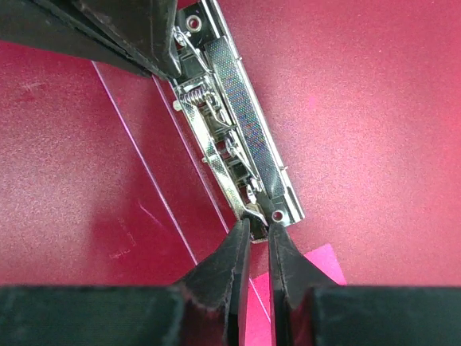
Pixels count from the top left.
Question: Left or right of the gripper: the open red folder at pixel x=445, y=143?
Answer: Right

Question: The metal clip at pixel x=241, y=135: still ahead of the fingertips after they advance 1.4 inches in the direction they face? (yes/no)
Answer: No

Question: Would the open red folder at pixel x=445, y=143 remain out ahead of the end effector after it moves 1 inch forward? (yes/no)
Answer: Yes

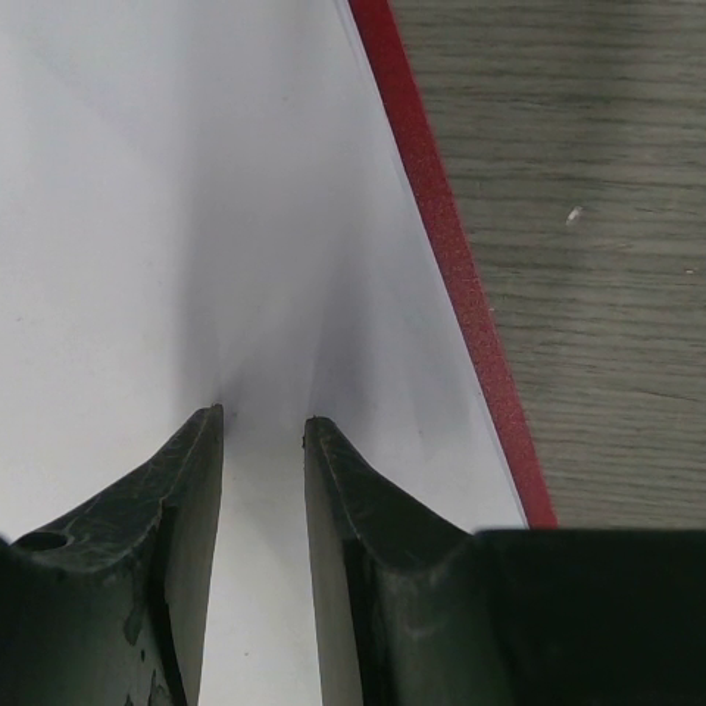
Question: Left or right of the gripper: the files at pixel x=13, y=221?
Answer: Left

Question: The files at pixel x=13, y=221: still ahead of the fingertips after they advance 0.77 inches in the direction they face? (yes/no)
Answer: Yes

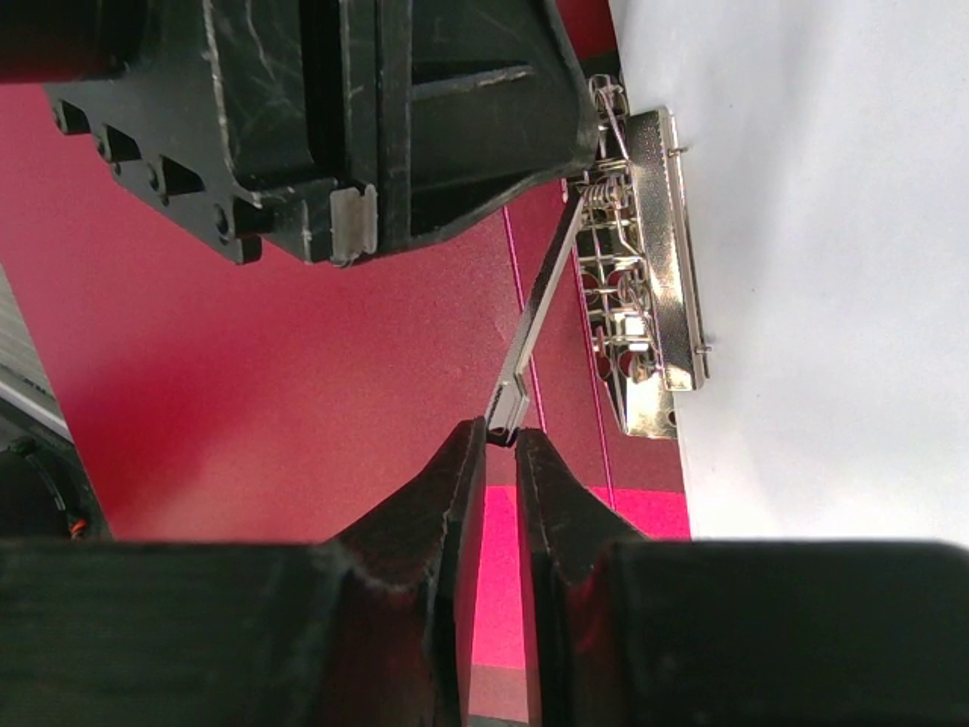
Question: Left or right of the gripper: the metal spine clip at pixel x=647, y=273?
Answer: Right

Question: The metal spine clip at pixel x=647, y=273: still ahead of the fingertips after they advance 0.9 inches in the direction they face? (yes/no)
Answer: Yes

